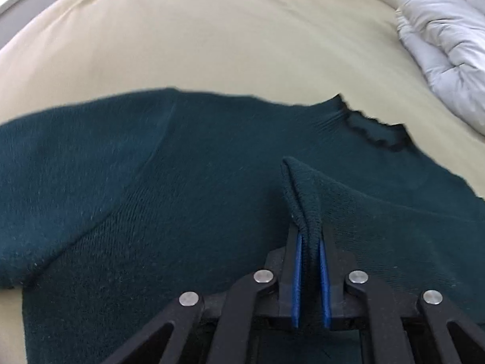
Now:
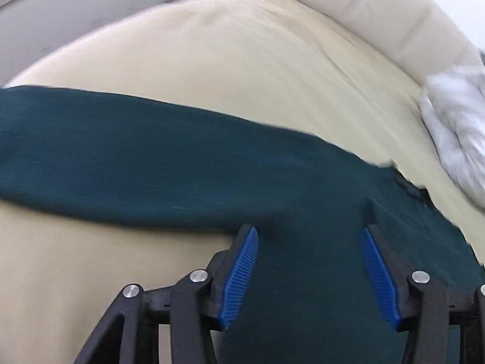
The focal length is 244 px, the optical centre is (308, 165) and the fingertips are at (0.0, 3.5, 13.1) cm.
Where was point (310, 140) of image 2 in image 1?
[156, 99]
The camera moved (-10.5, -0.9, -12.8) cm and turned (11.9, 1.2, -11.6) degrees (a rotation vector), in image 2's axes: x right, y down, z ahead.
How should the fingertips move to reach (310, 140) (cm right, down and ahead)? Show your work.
Match in image 1: (156, 99)
Lens distortion: too large to triangulate
Depth: about 30.0 cm
Right of the camera = (x - centre x) * depth / focal length = (310 - 308) * 30.0 / 244 = 0.2 cm
Down from the camera = (y - centre y) * depth / focal length = (140 - 165) * 30.0 / 244 = -3.1 cm
Offset = (right, down, depth) - fingertips = (0.2, -3.1, 30.0) - (0.0, 3.5, 13.1) = (0.2, -6.6, 16.9) cm
If I closed now, would that point be between the fingertips? no
